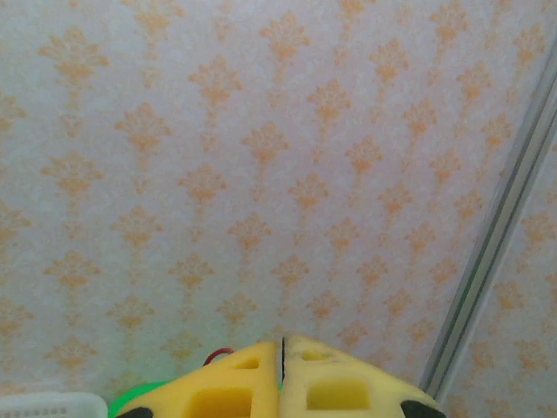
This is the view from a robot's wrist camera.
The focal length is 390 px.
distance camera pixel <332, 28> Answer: 45.9cm
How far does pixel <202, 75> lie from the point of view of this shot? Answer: 43.5cm
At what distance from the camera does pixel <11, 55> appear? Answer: 37.4cm
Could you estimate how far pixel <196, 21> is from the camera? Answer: 41.2cm
